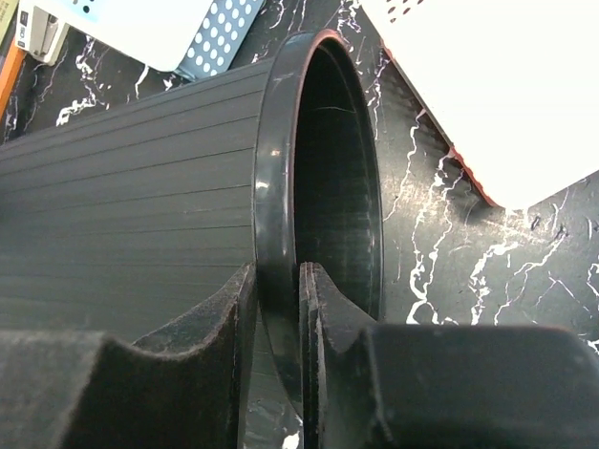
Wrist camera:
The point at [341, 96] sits 24.9cm from the camera.
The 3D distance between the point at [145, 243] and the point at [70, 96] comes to 40.7cm.
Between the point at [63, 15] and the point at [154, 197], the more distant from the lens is the point at [63, 15].
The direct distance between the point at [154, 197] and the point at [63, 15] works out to 32.4cm.
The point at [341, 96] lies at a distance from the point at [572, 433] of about 24.2cm.
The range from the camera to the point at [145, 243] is 16.8cm.
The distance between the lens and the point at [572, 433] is 2.8cm.
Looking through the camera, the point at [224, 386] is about 7.0cm away.
